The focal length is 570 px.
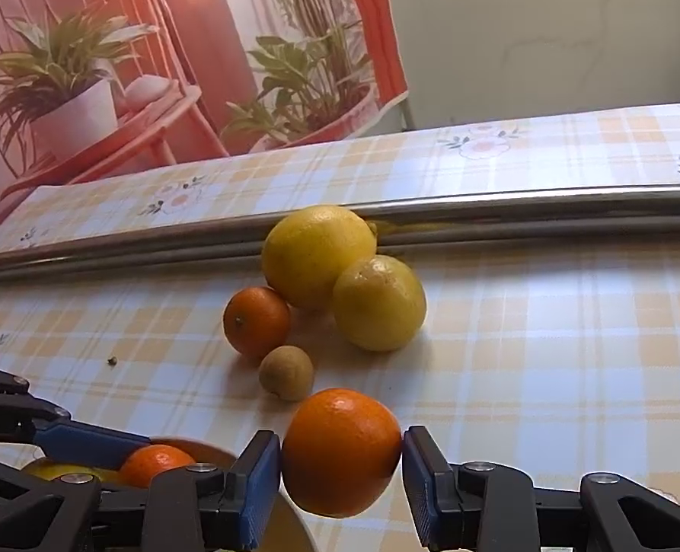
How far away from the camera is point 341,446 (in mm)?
129

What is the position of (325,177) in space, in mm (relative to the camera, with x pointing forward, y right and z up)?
(453, -12, 79)

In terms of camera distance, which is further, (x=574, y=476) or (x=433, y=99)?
(x=433, y=99)

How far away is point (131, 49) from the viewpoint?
0.81 m

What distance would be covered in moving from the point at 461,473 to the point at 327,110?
1.09 m

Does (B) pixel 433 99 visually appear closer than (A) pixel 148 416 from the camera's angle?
No

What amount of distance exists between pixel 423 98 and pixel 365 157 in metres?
0.97

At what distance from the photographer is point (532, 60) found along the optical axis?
1.27 meters

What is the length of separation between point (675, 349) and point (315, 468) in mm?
192

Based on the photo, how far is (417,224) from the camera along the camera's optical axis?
33.0 centimetres

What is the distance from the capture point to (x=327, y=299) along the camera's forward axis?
12.03 inches

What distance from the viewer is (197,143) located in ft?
3.12

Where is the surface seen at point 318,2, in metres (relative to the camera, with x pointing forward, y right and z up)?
(1.029, -0.042, 0.539)

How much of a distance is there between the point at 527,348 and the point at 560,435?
0.174 ft

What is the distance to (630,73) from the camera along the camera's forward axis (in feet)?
4.00

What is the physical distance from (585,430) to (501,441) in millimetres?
37

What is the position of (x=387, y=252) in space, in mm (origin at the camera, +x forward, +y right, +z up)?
(348, 29, 14)

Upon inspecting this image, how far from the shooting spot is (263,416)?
278mm

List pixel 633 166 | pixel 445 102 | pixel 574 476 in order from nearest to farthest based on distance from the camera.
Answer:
pixel 574 476 < pixel 633 166 < pixel 445 102

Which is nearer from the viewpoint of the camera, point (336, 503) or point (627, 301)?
point (336, 503)

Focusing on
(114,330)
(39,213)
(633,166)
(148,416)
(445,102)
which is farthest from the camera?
(445,102)

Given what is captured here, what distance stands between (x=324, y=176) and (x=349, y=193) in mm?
43

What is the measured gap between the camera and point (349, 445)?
0.423ft
